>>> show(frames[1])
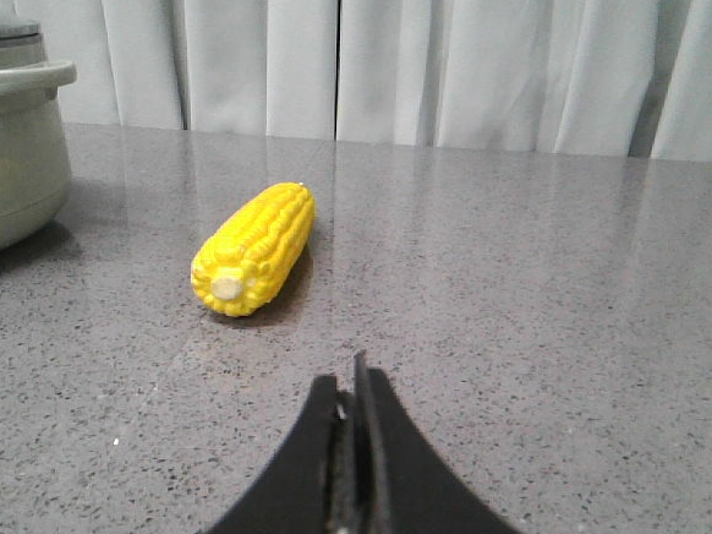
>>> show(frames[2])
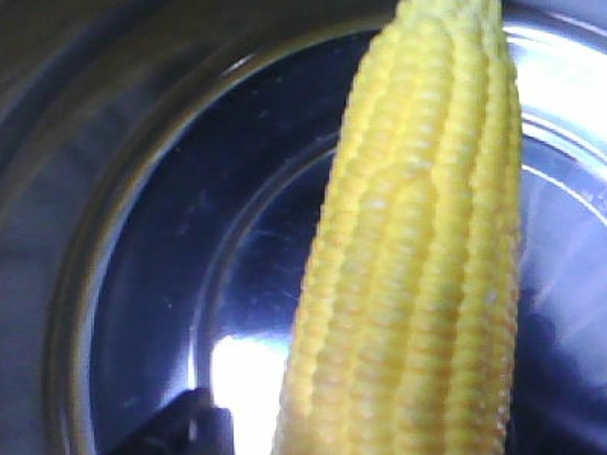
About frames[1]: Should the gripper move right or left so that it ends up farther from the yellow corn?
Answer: Right
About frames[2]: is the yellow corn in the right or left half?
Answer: Right
